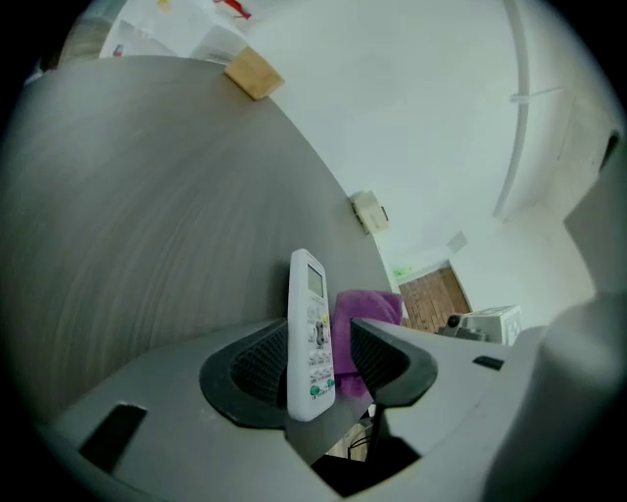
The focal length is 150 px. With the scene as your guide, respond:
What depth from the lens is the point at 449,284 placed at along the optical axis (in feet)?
4.398

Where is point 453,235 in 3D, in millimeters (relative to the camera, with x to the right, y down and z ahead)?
(1486, -138, 1262)

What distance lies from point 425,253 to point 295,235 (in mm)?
1832

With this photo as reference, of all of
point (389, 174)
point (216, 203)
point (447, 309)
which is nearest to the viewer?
point (216, 203)

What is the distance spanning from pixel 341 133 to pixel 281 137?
14.99 inches

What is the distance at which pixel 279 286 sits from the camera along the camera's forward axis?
0.121m

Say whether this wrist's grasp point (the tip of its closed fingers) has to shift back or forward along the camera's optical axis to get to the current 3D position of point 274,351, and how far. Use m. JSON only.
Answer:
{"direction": "back", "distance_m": 0.037}

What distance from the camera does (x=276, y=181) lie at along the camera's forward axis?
0.189m

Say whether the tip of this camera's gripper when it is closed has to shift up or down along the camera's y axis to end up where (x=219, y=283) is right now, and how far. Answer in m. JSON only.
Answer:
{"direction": "up", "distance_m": 0.032}

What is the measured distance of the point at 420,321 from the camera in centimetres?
137.7

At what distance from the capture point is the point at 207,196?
92mm

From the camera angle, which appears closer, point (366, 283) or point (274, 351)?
point (274, 351)

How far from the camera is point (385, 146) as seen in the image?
0.576 meters

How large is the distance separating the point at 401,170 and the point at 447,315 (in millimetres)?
1616

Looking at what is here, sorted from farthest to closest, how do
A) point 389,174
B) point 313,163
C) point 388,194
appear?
point 388,194
point 389,174
point 313,163

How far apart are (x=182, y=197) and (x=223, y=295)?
70 mm

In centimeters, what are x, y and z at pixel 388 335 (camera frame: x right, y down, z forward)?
(3.6, 4.3, 6.2)

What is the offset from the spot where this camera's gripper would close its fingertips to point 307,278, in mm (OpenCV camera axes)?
(-15, -29, 5)

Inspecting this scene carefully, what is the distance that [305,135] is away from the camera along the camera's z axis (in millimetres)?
527

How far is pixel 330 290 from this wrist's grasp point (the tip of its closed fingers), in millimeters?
85

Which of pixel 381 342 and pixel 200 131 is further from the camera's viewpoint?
pixel 200 131

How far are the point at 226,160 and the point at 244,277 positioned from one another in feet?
0.389

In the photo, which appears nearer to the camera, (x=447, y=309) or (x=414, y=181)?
(x=414, y=181)

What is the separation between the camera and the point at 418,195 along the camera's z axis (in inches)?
32.38

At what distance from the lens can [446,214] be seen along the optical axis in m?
0.981

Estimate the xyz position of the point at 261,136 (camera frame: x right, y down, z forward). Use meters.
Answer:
(-0.092, -0.187, 0.204)

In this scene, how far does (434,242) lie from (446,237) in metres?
0.153
